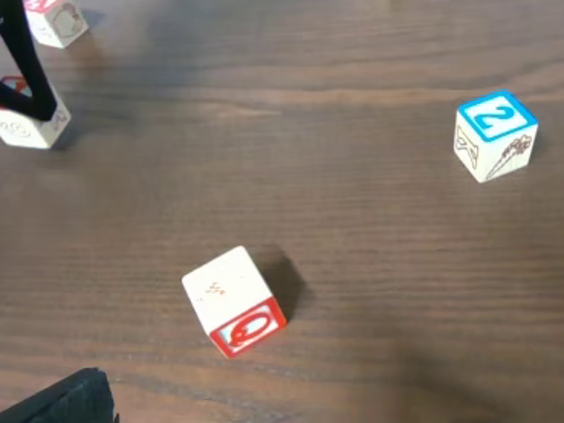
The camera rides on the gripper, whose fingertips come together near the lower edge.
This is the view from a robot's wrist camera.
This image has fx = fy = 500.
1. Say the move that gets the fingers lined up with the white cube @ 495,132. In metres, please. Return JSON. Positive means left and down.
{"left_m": -0.070, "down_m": -0.013}
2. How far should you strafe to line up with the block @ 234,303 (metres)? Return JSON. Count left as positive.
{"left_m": 0.047}
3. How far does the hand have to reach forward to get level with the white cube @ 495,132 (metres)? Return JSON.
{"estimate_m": 0.162}
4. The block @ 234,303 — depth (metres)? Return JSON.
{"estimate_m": 0.204}
